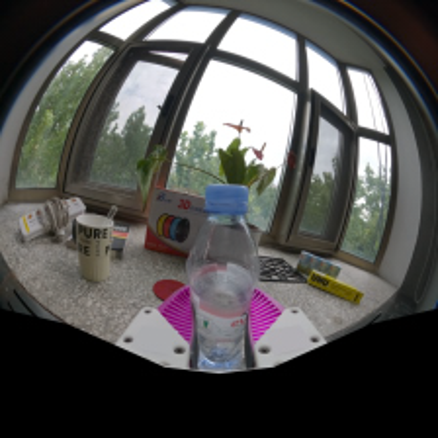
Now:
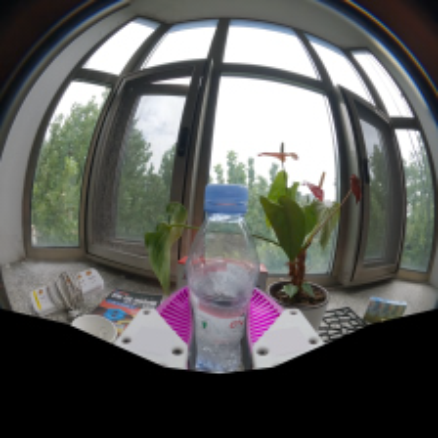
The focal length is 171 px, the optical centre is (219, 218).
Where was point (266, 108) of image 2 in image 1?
[240, 93]
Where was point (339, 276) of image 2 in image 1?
[276, 237]
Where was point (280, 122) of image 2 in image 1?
[248, 106]
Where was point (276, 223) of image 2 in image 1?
[227, 168]
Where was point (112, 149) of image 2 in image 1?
[104, 102]
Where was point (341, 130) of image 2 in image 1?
[299, 123]
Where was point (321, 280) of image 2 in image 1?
[259, 236]
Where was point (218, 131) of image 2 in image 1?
[195, 103]
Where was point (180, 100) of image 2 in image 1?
[173, 72]
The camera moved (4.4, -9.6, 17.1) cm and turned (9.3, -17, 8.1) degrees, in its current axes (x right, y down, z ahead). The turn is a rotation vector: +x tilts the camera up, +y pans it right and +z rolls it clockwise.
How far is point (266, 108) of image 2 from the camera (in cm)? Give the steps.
Same point in image 1: (240, 93)
Lens distortion: too large to triangulate
Depth ≈ 68.6 cm
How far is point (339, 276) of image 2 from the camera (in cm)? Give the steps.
Same point in image 1: (276, 237)
Lens distortion: too large to triangulate
Depth ≈ 65.0 cm
